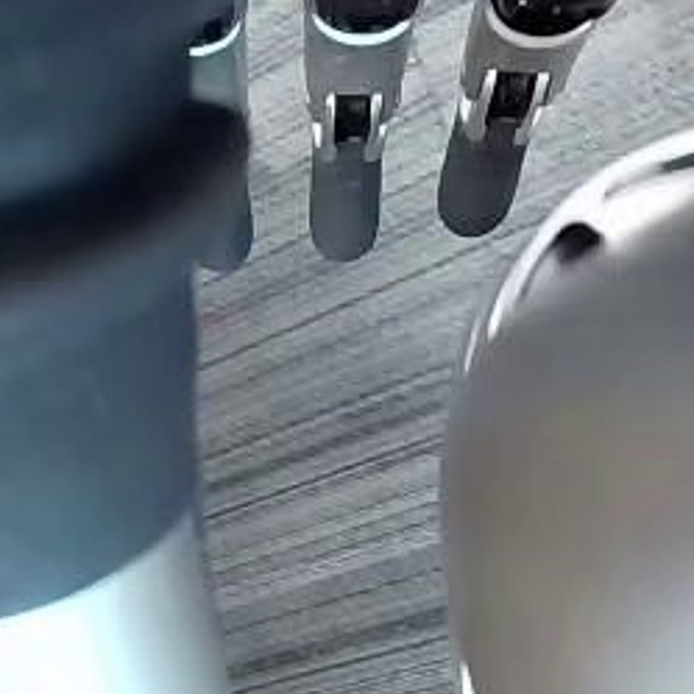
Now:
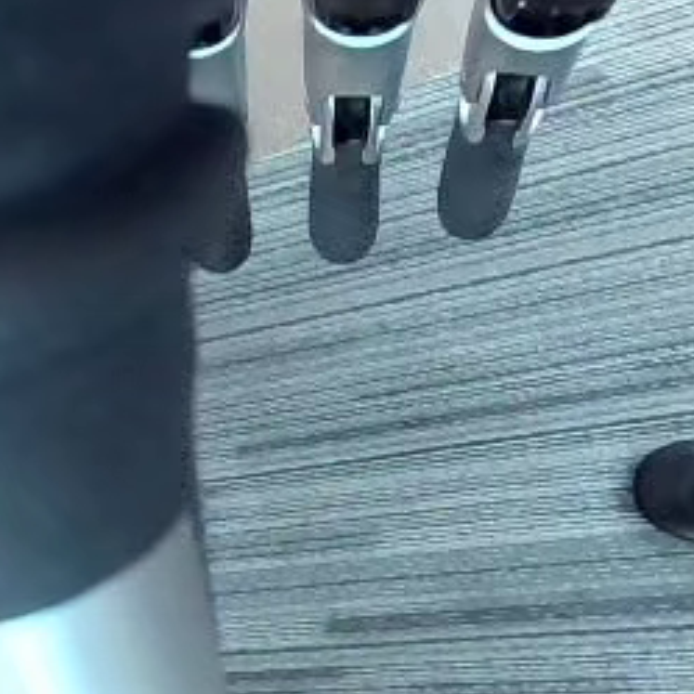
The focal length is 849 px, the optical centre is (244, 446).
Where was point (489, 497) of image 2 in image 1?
[245, 555]
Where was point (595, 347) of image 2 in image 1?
[303, 407]
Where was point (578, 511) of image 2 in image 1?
[316, 555]
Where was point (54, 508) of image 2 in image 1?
on the gripper
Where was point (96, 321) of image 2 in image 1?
on the gripper
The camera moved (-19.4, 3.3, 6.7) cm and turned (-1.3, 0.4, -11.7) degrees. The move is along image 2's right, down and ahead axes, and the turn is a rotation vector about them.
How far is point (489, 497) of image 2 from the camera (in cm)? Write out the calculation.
Match in image 1: (245, 555)
Lens distortion: small
With the camera's turn undone = (245, 555) rotated by (1.3, -0.4, 11.7) degrees = (219, 533)
Shift in x = 219 − 489 = -270 px
Pixels from centre = 219 − 244 = -25 px
Depth = (focal length × move right − pixels from centre × move ahead) ÷ shift = (849 × (-19.4) − (-25) × 6.7) ÷ (-270) = (-16470.6 − (-167.5)) ÷ (-270) = -16303.1 ÷ (-270) = 60.4 cm
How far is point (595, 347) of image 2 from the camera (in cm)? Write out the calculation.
Match in image 1: (303, 407)
Lens distortion: small
With the camera's turn undone = (303, 407) rotated by (1.3, -0.4, 11.7) degrees = (306, 400)
Shift in x = 306 − 595 = -289 px
Pixels from centre = 306 − 244 = 62 px
Depth = (focal length × move right − pixels from centre × move ahead) ÷ shift = (849 × (-19.4) − 62 × 6.7) ÷ (-289) = (-16470.6 − 415.4) ÷ (-289) = -16886 ÷ (-289) = 58.4 cm
